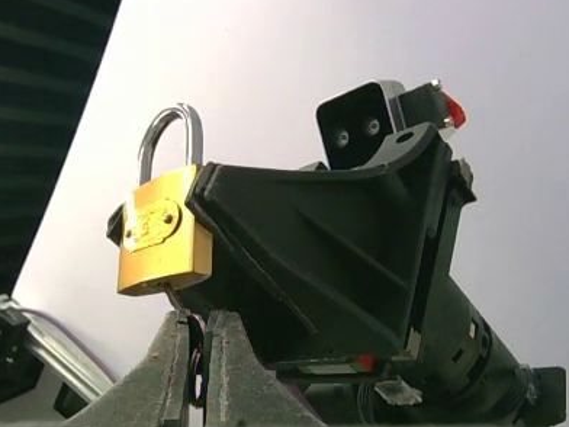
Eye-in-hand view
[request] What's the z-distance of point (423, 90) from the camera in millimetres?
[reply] 280
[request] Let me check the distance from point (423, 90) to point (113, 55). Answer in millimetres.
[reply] 604
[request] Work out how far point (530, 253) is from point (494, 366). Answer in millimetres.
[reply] 383
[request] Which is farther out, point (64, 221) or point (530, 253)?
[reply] point (64, 221)
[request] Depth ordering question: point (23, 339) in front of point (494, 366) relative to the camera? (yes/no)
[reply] no
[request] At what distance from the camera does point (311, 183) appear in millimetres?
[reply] 182
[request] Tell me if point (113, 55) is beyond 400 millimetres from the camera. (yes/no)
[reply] yes
